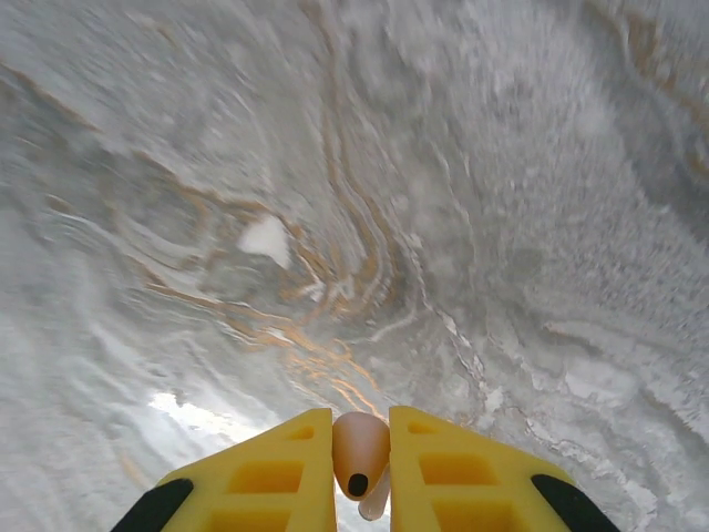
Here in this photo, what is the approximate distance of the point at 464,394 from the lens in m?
0.161

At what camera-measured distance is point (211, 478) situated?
6.5 cm

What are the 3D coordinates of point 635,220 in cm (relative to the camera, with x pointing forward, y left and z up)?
(15.2, -9.9, 1.6)

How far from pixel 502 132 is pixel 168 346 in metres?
0.155

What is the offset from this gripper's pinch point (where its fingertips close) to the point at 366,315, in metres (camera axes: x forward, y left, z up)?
(0.072, -0.003, 0.017)

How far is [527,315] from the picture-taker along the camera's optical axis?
0.517 feet

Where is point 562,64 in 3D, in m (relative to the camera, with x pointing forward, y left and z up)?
(0.155, -0.074, 0.073)

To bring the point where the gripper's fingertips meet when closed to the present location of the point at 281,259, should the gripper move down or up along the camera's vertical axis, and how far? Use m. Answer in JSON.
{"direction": "up", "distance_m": 0.038}

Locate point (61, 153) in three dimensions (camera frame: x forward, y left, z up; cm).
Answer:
(18.3, 12.6, 4.8)

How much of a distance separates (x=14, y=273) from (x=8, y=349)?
3.4 centimetres

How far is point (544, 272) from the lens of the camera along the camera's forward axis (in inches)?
6.17

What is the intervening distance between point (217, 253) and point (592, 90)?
0.153 m

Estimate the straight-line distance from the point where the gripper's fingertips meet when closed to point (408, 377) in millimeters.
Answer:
73

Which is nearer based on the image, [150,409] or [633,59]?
[633,59]

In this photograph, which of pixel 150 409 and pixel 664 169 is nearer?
pixel 664 169

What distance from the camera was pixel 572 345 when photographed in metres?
0.156

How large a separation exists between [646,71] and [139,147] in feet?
0.641

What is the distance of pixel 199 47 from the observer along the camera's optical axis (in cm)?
17.4

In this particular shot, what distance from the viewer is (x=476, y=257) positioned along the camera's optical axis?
16.0cm

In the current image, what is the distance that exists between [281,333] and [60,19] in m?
0.163

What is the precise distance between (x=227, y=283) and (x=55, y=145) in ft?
0.319

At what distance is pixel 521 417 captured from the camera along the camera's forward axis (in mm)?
158

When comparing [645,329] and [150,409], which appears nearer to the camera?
[645,329]

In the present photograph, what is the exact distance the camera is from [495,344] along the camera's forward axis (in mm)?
159

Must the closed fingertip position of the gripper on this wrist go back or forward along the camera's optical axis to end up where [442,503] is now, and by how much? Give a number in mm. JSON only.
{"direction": "back", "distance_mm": 36}
